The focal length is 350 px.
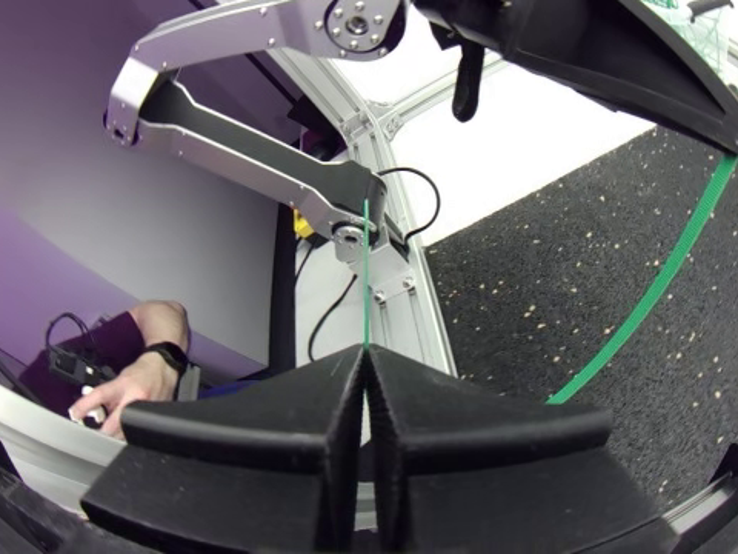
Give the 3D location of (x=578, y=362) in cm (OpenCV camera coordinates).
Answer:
(19.5, 8.2, 27.8)

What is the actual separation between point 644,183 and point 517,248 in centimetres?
18.4

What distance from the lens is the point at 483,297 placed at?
0.373 metres

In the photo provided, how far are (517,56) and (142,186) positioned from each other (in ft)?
5.109

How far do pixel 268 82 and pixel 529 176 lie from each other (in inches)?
97.02

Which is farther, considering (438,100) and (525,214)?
(438,100)

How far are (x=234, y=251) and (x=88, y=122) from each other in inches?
38.54

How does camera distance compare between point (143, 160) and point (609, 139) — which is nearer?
point (609, 139)

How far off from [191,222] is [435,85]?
1264mm

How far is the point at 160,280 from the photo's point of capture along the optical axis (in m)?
1.162

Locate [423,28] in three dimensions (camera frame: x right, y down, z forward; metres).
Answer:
(0.106, -0.478, 0.546)

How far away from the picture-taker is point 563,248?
34.1 cm

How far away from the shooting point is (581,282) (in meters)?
0.311

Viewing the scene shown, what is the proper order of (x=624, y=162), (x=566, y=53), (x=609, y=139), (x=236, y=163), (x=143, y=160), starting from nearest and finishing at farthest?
(x=566, y=53) → (x=236, y=163) → (x=624, y=162) → (x=609, y=139) → (x=143, y=160)

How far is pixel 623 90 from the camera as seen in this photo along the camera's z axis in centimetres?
7.1

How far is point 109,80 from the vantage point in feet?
3.920

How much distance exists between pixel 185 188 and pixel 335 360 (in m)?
1.712

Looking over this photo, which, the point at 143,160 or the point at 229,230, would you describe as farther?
the point at 229,230

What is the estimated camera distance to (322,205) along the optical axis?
0.314m

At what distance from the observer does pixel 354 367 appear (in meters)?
0.082

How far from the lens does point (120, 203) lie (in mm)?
1090

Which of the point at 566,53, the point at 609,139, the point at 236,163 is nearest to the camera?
the point at 566,53

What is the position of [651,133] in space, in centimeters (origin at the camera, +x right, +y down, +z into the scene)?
(37.3, -18.3, 31.8)
